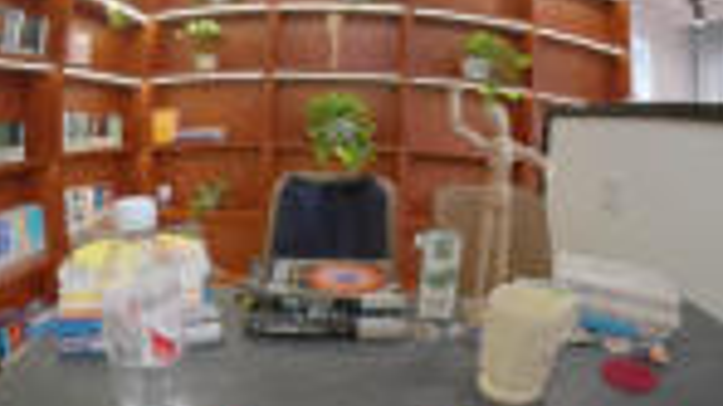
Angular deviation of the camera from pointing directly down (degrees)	81 degrees
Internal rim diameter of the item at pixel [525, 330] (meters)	0.083m
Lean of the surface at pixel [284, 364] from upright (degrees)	90 degrees
